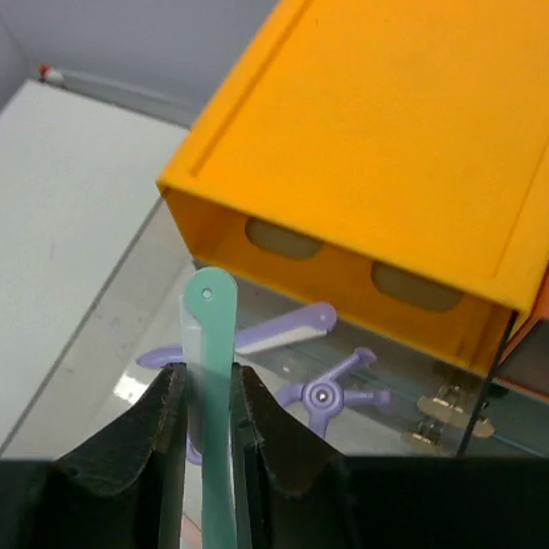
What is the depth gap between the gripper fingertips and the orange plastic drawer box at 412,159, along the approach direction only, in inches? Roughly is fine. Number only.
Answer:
4
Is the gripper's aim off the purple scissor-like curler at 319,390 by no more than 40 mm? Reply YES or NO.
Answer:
NO
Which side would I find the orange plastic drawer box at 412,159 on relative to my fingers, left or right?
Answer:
right
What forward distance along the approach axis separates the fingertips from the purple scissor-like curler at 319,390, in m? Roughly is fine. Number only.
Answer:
0.04
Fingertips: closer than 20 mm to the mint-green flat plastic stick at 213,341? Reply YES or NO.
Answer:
YES
